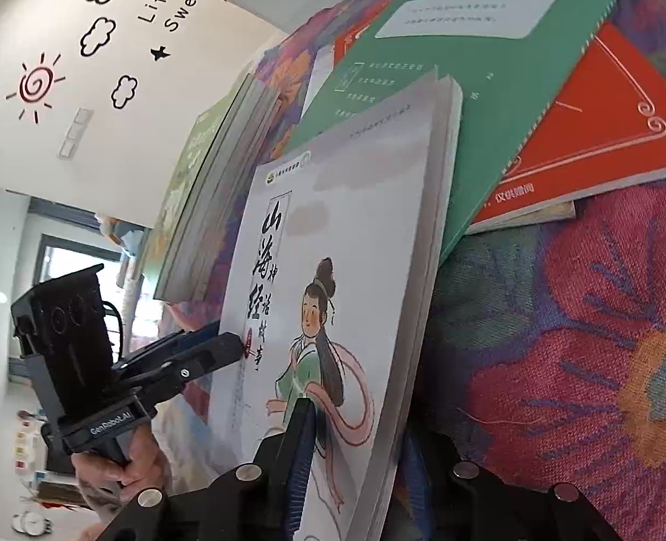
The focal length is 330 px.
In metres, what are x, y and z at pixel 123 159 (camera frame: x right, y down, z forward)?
(-1.012, -0.581, 1.328)

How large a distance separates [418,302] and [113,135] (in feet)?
5.704

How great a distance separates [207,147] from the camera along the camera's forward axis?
29.0 cm

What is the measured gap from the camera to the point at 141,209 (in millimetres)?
1441

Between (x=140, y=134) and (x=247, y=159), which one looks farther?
(x=140, y=134)

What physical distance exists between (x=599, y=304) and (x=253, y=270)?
0.188 meters

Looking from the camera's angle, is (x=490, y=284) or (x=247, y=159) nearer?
(x=490, y=284)

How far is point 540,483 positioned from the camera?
70 millimetres

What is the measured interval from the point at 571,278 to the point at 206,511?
0.117 metres

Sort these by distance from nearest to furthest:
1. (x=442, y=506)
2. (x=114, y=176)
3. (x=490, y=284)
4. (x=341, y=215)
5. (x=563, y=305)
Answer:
(x=442, y=506)
(x=563, y=305)
(x=490, y=284)
(x=341, y=215)
(x=114, y=176)

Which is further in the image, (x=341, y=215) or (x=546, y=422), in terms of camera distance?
(x=341, y=215)

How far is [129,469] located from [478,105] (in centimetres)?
27.1

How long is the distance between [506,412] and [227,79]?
6.139 ft

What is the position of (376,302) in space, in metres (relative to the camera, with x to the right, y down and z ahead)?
(0.016, 0.012, 0.119)

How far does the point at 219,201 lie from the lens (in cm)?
29.7

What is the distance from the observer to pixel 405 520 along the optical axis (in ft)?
0.329

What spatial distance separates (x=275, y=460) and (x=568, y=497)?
0.079 m

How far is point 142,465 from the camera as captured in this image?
16.1 centimetres

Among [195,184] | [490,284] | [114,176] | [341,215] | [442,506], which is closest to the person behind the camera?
[442,506]

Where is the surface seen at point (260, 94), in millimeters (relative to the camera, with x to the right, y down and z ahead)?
(-73, -176, 293)

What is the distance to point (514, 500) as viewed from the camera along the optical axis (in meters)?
0.056

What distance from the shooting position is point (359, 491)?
0.315ft

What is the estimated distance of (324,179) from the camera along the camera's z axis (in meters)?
0.173
